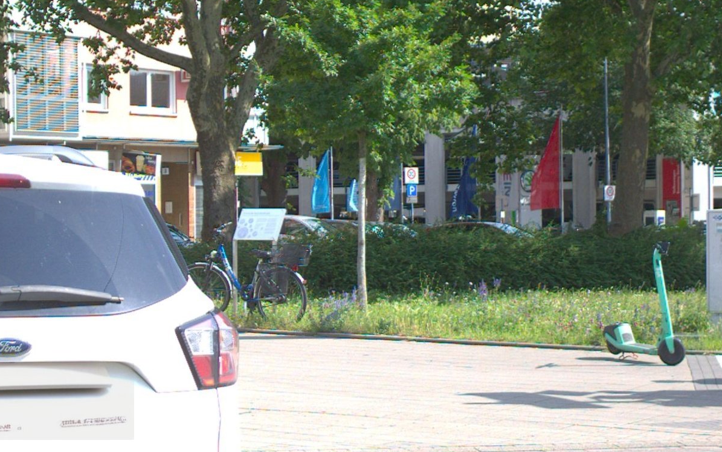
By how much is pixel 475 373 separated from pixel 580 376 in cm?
96

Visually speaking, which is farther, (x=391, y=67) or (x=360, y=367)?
(x=391, y=67)

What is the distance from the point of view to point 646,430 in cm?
1508

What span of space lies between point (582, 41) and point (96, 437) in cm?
3892

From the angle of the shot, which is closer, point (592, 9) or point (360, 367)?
point (360, 367)

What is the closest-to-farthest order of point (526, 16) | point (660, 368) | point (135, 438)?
point (135, 438) < point (660, 368) < point (526, 16)

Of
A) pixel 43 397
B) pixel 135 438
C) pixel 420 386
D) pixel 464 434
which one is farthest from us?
pixel 420 386

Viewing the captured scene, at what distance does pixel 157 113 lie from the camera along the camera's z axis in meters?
60.1

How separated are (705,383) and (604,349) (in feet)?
10.6

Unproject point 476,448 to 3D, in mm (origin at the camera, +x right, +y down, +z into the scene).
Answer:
(776, 1482, 13924)

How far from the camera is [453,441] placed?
561 inches

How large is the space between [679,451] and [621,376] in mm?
4756

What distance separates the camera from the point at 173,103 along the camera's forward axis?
60.9m

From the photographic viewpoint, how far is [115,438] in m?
5.35

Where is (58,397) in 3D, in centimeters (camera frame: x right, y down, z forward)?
(-75, 43, 513)

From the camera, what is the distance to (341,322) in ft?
76.5

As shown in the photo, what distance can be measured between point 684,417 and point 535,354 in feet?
16.1

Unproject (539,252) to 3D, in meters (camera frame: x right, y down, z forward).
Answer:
(3.24, 0.48, 37.80)

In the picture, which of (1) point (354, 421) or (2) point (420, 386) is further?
(2) point (420, 386)

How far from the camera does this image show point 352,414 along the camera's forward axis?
15.9 m

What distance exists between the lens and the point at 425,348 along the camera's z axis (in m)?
21.2

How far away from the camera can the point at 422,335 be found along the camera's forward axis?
74.1ft

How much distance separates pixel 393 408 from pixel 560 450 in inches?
104
